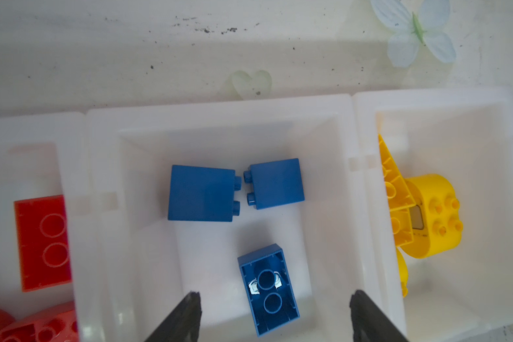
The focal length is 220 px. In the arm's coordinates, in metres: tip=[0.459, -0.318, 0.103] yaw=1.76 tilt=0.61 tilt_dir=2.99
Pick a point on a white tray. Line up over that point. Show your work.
White tray: at (219, 108)
Where the gripper would land: (254, 267)
Offset right in the image ≈ -0.025 m
Offset up in the image ≈ 0.081 m
Image right, in the arm's axes = (cos(yaw), sin(yaw)) = (cos(1.76), sin(1.76)) = (-0.188, 0.982)
Image up, in the arm's axes = (-sin(yaw), cos(yaw)) = (-0.982, -0.188)
Move = offset right × image right + offset up × image up = -0.025 × (-0.188, 0.982) + 0.081 × (-0.982, -0.188) = (-0.075, -0.040) m
Target = tip + move = (0.459, -0.318) + (-0.075, -0.040) = (0.384, -0.358) m
Length of the move = √((-0.075)² + (-0.040)²) = 0.085 m
Lined up already (within 0.02 m)? 0.085 ≥ 0.02, so no
